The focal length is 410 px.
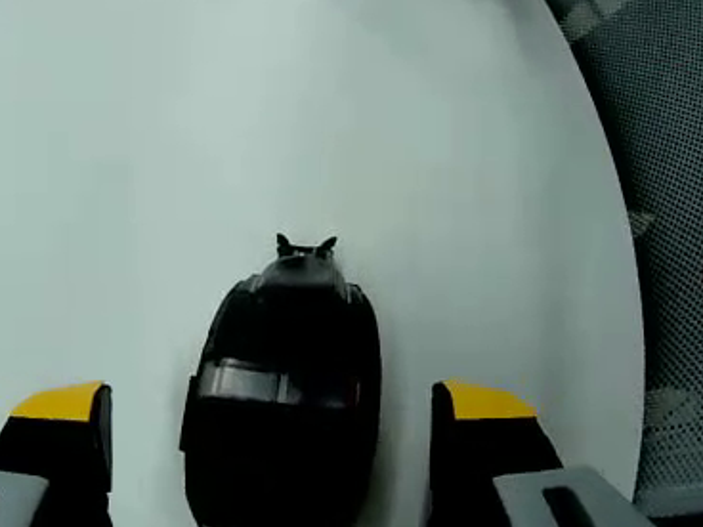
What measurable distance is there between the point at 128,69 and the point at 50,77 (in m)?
0.07

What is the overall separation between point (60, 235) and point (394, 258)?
172 millimetres

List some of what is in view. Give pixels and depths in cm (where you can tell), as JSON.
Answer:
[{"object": "black tape measure", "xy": [279, 390], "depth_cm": 8.3}, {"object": "grey mesh chair", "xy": [698, 123]}]

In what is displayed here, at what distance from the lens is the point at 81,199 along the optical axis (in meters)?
0.18

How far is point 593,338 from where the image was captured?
0.19 metres

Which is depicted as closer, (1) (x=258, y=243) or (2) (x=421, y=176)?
(1) (x=258, y=243)

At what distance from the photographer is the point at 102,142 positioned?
19.2cm

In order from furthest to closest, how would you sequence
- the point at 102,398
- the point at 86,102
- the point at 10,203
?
1. the point at 86,102
2. the point at 10,203
3. the point at 102,398

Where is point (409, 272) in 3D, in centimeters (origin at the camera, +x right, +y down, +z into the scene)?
(2.7, 0.4, 18.9)

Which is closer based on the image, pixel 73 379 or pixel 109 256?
pixel 73 379

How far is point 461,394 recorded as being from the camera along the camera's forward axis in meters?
0.11

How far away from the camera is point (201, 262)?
178mm

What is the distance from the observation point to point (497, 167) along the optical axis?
21.4 centimetres

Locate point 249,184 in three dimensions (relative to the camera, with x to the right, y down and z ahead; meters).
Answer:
(-0.050, -0.039, 0.193)

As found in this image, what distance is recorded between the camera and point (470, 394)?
106 millimetres

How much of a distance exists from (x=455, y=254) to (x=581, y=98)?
171 mm

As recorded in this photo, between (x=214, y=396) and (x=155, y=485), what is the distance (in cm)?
10.8

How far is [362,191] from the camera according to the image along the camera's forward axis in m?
0.20
